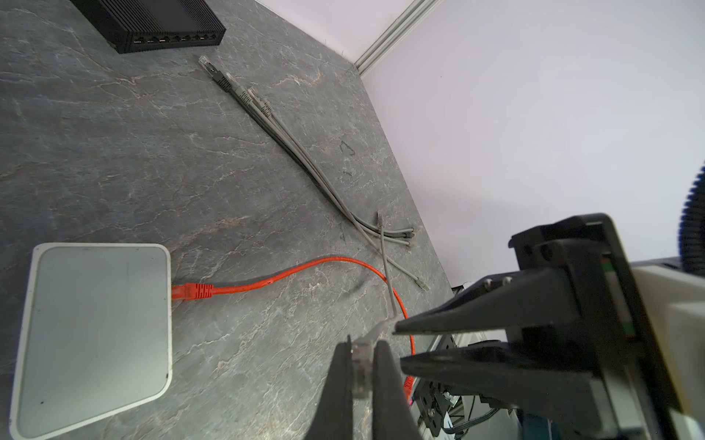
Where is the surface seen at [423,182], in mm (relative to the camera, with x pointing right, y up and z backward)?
(199, 96, -745)

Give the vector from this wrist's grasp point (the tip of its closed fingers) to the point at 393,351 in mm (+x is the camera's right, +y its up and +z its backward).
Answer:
(60, -152, -305)

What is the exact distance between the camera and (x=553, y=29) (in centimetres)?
55.4

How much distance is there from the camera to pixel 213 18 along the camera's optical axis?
33.2 centimetres

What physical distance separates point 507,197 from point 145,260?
2.337ft

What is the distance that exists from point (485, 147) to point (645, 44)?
318 mm

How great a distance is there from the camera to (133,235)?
0.682ft

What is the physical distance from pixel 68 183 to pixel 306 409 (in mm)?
281

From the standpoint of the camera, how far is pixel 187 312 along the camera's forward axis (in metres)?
0.216

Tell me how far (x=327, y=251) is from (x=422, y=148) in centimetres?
49.5

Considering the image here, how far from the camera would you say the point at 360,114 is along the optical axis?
64.3cm

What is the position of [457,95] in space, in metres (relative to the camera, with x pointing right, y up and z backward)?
(0.272, 0.307, -0.671)

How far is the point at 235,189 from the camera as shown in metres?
0.294

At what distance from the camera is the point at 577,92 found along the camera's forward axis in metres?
0.546

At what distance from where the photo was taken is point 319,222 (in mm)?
381

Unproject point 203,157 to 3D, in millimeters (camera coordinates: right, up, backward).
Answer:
(-172, 63, -280)

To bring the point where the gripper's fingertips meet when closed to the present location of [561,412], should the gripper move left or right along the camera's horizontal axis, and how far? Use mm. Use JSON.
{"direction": "right", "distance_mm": 82}

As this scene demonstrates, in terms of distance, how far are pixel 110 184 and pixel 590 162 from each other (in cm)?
80.4

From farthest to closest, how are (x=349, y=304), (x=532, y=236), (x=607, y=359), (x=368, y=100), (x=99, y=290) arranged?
(x=368, y=100) → (x=349, y=304) → (x=99, y=290) → (x=532, y=236) → (x=607, y=359)

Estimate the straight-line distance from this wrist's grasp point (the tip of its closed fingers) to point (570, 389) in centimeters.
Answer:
8.7

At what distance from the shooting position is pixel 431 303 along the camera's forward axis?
0.555 m

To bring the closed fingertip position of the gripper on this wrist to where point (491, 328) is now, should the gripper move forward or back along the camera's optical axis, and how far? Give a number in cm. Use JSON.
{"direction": "forward", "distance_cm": 1.9}

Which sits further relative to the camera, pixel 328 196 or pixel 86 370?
pixel 328 196

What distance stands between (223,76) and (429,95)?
1.844 ft

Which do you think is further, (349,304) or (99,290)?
(349,304)

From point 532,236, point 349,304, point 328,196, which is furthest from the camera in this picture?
point 328,196

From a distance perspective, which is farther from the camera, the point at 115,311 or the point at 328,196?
the point at 328,196
